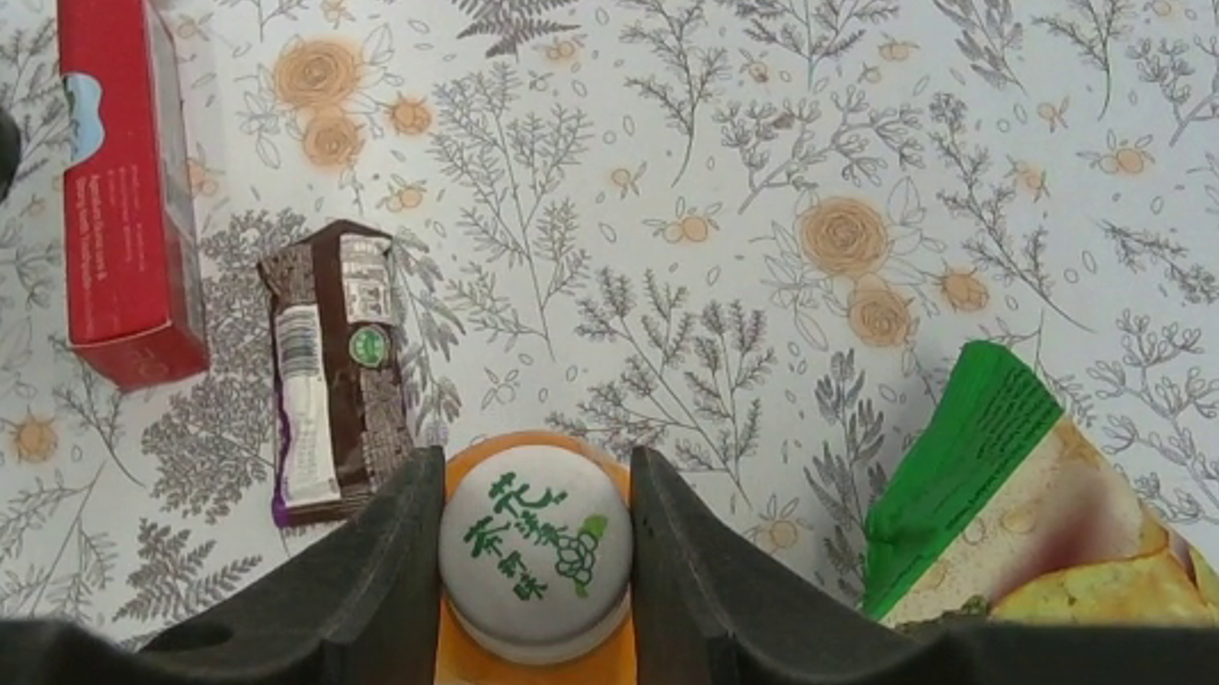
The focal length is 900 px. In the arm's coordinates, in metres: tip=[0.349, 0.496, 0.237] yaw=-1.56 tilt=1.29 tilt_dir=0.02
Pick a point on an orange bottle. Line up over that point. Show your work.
Orange bottle: at (535, 521)
Where the gripper would land: (540, 470)
Error right in the image ≈ 0.000 m
Error up in the image ≈ -0.012 m
Image right, in the arm's axes = (cos(yaw), sin(yaw)) = (cos(-1.56), sin(-1.56)) = (0.011, -1.000)
Image up, in the arm's axes = (-sin(yaw), cos(yaw)) = (1.000, 0.011)
Move = error right × image right + error up × image up = 0.000 × (0.011, -1.000) + (-0.012) × (1.000, 0.011) = (-0.012, 0.000) m
Goal = tip + move = (0.349, 0.496) + (-0.012, 0.000) = (0.337, 0.496) m
Distance to move = √((-0.012)² + 0.000²) = 0.012 m
Lined up already (within 0.02 m)? 0.012 < 0.02, so yes
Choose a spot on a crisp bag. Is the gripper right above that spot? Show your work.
Crisp bag: at (1000, 521)
Where the gripper would land: (540, 470)
Error right in the image ≈ 0.127 m
Error up in the image ≈ 0.018 m, ignoring height (the point only appears below the landing spot because of the viewpoint)
Image right, in the arm's axes = (cos(yaw), sin(yaw)) = (cos(-1.56), sin(-1.56)) = (0.011, -1.000)
Image up, in the arm's axes = (-sin(yaw), cos(yaw)) = (1.000, 0.011)
Move = error right × image right + error up × image up = 0.127 × (0.011, -1.000) + 0.018 × (1.000, 0.011) = (0.019, -0.127) m
Goal = tip + move = (0.349, 0.496) + (0.019, -0.127) = (0.368, 0.369) m
Distance to move = √(0.019² + (-0.127)²) = 0.128 m
Lined up (within 0.02 m)? 0.128 ≥ 0.02, so no
